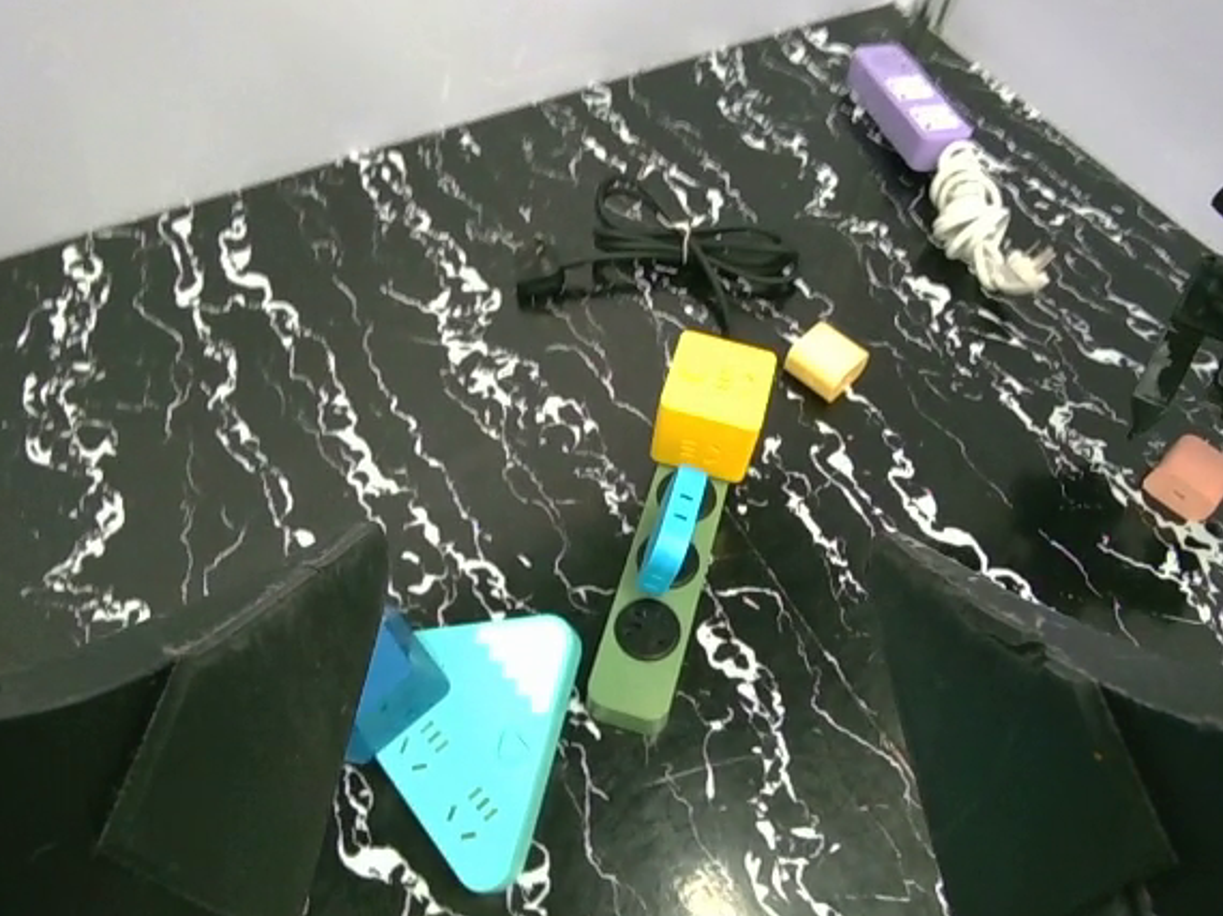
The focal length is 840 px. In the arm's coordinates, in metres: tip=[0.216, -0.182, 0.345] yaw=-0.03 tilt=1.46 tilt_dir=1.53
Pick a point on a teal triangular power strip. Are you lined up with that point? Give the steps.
Teal triangular power strip: pixel (470, 764)
Spot straight below the gripper: (591, 846)
Gap right in the picture ≈ -0.061 m
Gap up in the picture ≈ 0.031 m
Picture right, in the arm's axes = (cos(yaw), sin(yaw)) = (cos(-0.03), sin(-0.03)) = (1.000, -0.030)
Picture up, in the arm's axes = (-sin(yaw), cos(yaw)) = (0.030, 1.000)
Move = gap right * picture right + gap up * picture up = -0.061 * (1.000, -0.030) + 0.031 * (0.030, 1.000) = (-0.060, 0.033) m
Goal = tip + move = (0.216, -0.182) + (-0.060, 0.033) = (0.156, -0.149) m
Distance to move = sqrt((-0.060)^2 + 0.033^2) = 0.068 m
Lined up (within 0.02 m)? 0.068 >= 0.02, so no
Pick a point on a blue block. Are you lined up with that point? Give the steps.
Blue block: pixel (674, 524)
Spot straight below the gripper: (591, 846)
Gap right in the picture ≈ 0.036 m
Gap up in the picture ≈ 0.140 m
Picture right, in the arm's axes = (cos(yaw), sin(yaw)) = (cos(-0.03), sin(-0.03)) = (1.000, -0.030)
Picture up, in the arm's axes = (-sin(yaw), cos(yaw)) = (0.030, 1.000)
Move = gap right * picture right + gap up * picture up = 0.036 * (1.000, -0.030) + 0.140 * (0.030, 1.000) = (0.040, 0.139) m
Goal = tip + move = (0.216, -0.182) + (0.040, 0.139) = (0.256, -0.043) m
Distance to move = sqrt(0.040^2 + 0.139^2) = 0.145 m
Lined up (within 0.02 m)? 0.145 >= 0.02, so no
